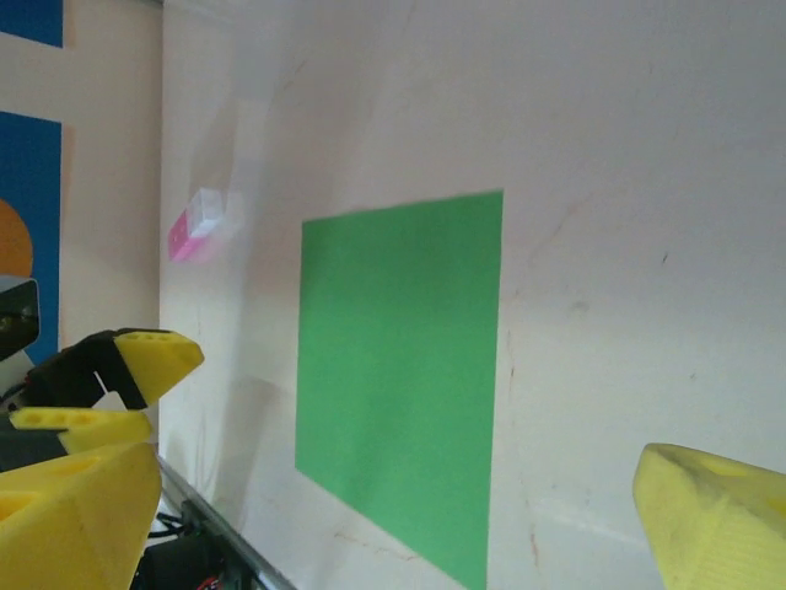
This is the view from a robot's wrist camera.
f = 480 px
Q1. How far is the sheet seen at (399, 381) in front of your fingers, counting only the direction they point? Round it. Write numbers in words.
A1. Sixteen centimetres

